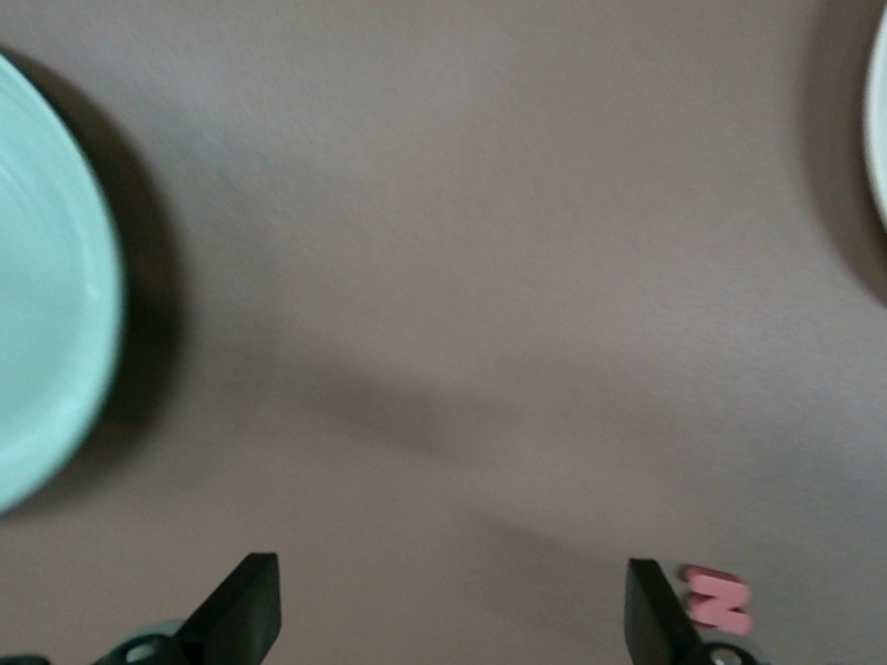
(1) How much further along its pointing direction must the tool tip go to reach the level of the green plate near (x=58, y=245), in centimetres?
Solution: About 7 cm.
(2) Say the move that gets the fingers lined up with the green plate. Measure in centimetres.
Solution: Left: 16 cm, up: 10 cm.
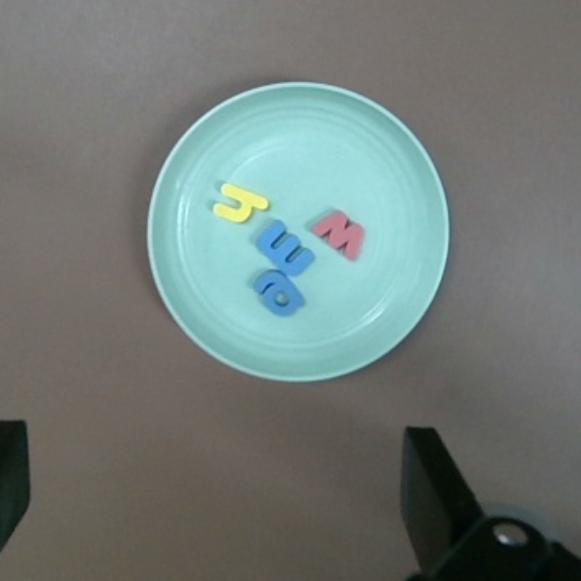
(3) How much further along its pointing direction must the tool tip go to reach the level of the green plate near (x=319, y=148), in centimetres?
Solution: About 28 cm.
(4) Say the move that gets the fingers lined up with the green plate. Measure in centimetres.
Solution: Right: 5 cm, up: 8 cm.
